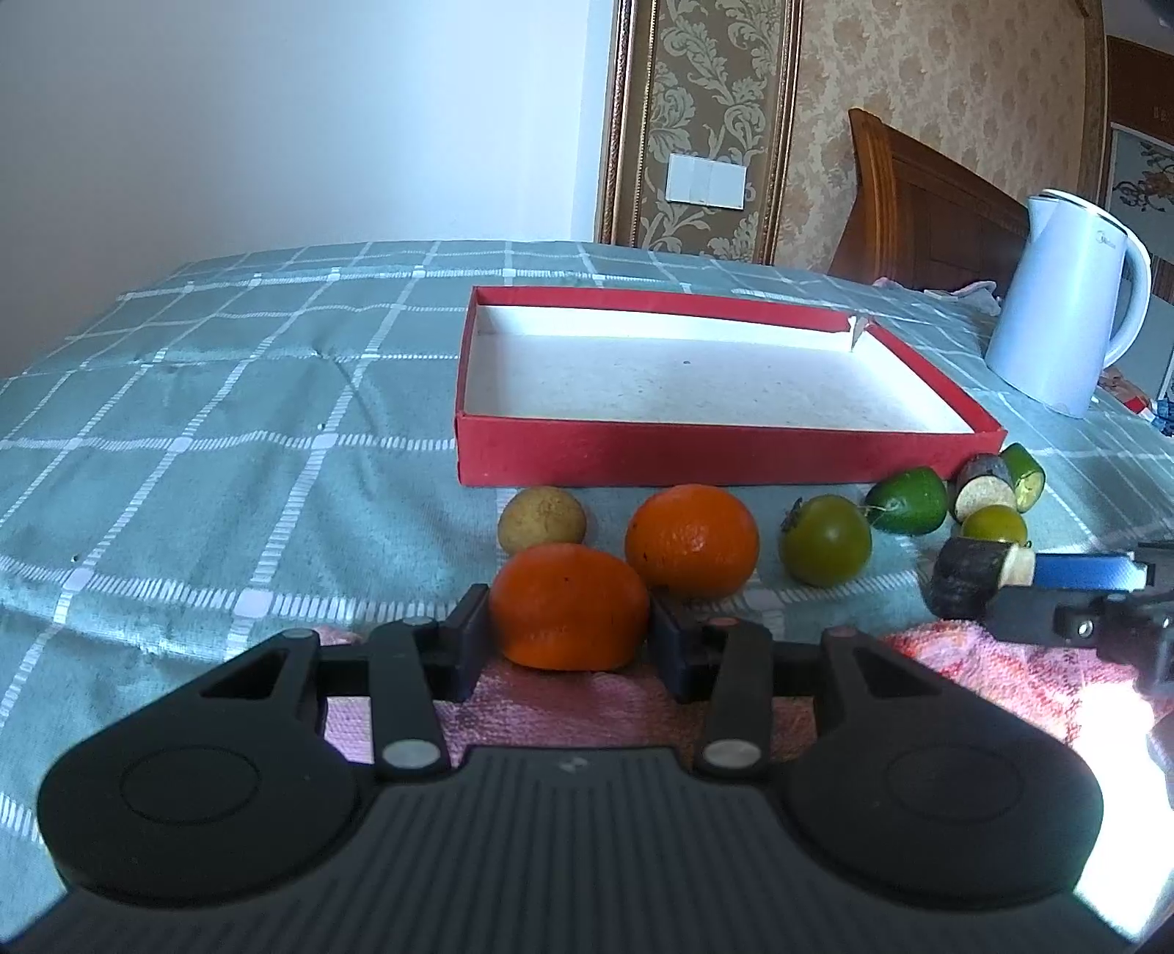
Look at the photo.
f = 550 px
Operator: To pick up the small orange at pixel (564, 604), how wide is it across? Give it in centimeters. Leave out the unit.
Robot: 4.0
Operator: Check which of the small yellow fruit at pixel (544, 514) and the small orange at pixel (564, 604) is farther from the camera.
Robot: small yellow fruit
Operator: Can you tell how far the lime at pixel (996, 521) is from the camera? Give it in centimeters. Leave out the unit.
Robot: 19.1
